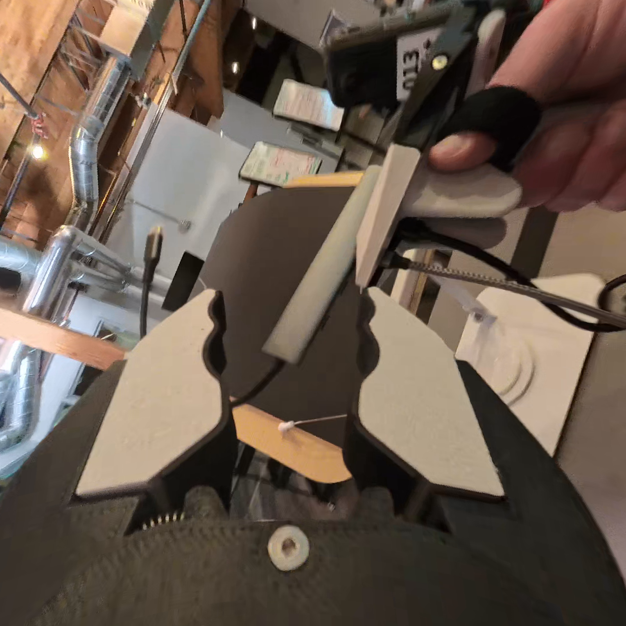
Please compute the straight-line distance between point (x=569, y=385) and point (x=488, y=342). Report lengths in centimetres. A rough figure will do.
11 cm

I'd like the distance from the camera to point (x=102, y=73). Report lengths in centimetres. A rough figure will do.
272 cm

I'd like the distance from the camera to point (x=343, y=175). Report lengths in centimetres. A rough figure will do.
42 cm

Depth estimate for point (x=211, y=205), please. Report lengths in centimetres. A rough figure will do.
443 cm

